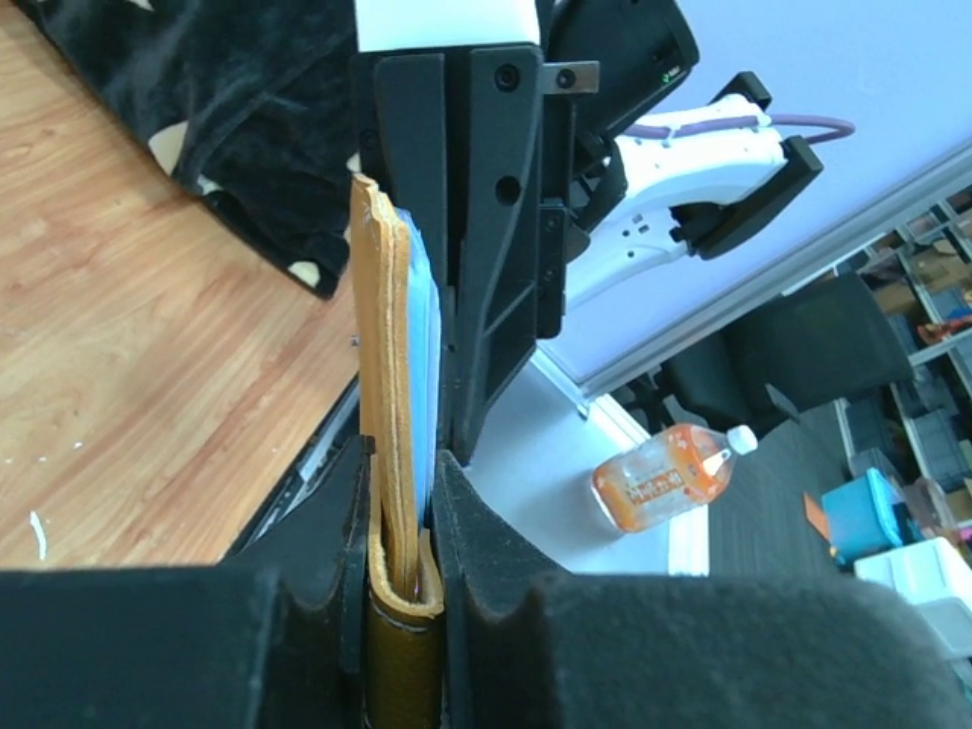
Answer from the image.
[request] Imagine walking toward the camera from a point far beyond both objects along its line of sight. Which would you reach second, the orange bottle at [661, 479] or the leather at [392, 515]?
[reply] the leather
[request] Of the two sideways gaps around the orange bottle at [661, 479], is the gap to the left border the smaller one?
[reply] no
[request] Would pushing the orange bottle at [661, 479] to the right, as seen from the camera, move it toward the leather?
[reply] no
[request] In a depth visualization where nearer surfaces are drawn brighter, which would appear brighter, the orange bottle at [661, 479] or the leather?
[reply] the leather
